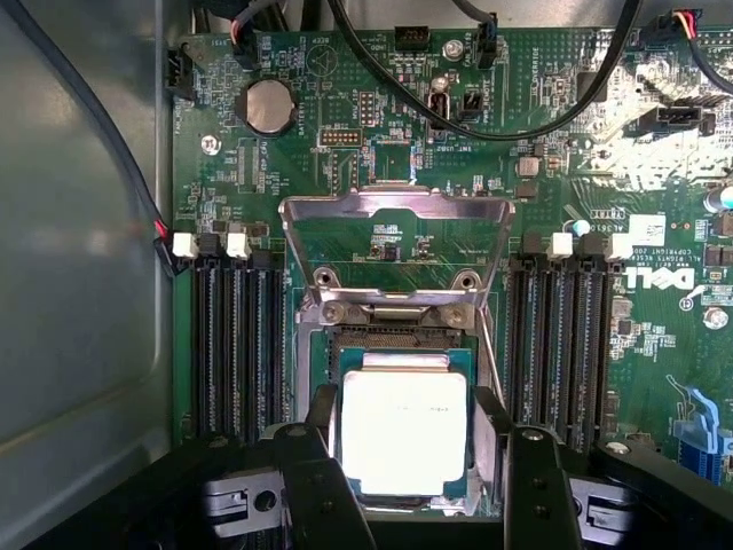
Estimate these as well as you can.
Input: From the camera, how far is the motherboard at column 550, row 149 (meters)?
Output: Looks like 0.171 m.
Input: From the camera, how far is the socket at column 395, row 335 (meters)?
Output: Looks like 0.174 m.
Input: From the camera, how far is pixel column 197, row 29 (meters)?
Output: Looks like 0.187 m.
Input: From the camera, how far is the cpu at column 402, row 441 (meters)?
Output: Looks like 0.138 m.
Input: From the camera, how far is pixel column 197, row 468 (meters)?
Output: Looks like 0.093 m.
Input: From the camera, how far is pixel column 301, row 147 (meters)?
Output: Looks like 0.179 m.
